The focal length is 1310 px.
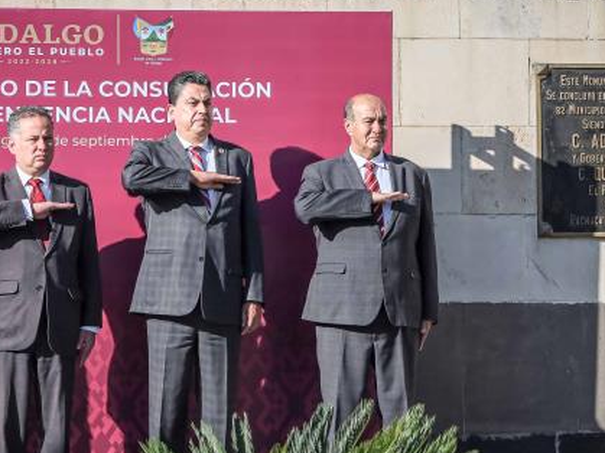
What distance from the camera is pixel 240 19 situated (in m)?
6.47

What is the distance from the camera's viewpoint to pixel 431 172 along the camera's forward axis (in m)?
6.56

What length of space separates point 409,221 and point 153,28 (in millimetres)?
1619

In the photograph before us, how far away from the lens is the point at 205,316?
566 cm

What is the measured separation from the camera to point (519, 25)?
6.62 m

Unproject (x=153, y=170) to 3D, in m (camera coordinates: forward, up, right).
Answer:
(5.69, 0.24, -0.65)

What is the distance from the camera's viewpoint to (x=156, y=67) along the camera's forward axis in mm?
6420

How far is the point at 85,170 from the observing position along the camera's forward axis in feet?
20.9

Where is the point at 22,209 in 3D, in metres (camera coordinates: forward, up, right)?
(5.63, 0.07, -1.21)

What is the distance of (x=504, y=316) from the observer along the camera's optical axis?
6599 mm

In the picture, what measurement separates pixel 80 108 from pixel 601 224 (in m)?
2.67

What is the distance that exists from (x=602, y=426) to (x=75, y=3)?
132 inches

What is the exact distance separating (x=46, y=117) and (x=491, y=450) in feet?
8.94

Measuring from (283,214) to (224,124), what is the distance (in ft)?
1.75

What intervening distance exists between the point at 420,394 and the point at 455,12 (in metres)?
1.92

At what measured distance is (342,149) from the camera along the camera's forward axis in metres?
6.51

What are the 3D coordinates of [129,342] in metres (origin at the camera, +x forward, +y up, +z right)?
(6.32, -0.56, -0.83)

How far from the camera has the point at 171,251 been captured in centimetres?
574
